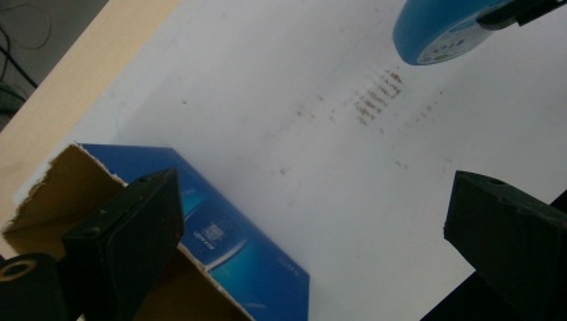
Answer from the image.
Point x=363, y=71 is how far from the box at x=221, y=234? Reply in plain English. I'd say 9.9 inches.
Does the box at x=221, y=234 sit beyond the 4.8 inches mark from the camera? Yes
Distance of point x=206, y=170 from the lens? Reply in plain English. 14.8 inches, roughly.
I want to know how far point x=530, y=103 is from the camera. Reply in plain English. The depth is 13.5 inches.
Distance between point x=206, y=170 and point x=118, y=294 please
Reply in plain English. It's about 12.6 inches.
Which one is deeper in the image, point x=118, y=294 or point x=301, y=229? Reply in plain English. Point x=301, y=229 is further away.
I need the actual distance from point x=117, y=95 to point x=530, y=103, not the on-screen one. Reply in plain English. Close to 20.3 inches.
